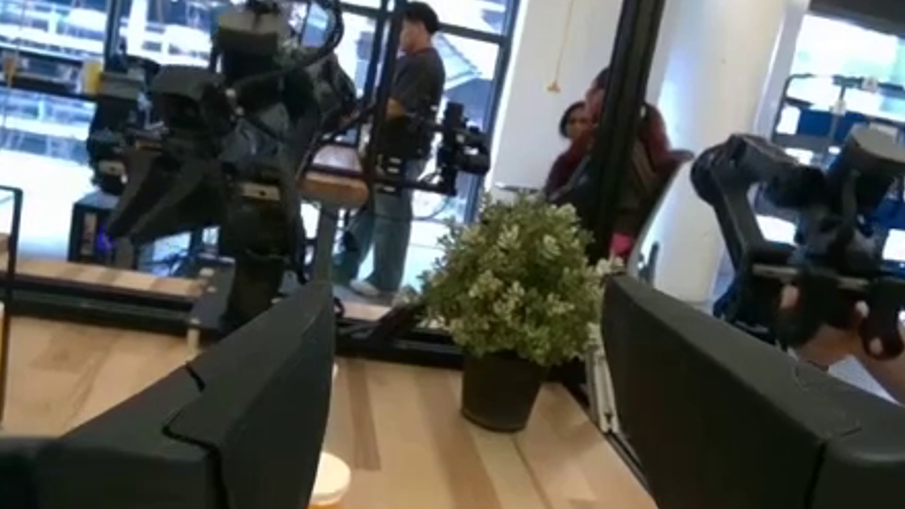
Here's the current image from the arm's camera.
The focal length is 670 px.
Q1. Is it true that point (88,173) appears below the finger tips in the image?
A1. No.

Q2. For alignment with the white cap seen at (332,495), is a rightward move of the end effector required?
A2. no

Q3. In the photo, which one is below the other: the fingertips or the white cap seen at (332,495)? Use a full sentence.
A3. The white cap seen at (332,495) appears below the fingertips in the photo.

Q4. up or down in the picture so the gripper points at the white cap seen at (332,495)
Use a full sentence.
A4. To point straight at the white cap seen at (332,495), the robot's hand shifts in its camera picture down.

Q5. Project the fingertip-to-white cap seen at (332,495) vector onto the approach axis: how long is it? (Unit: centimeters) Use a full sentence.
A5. For the fingertips to be even with the white cap seen at (332,495), the arm must advance 20.1 cm.

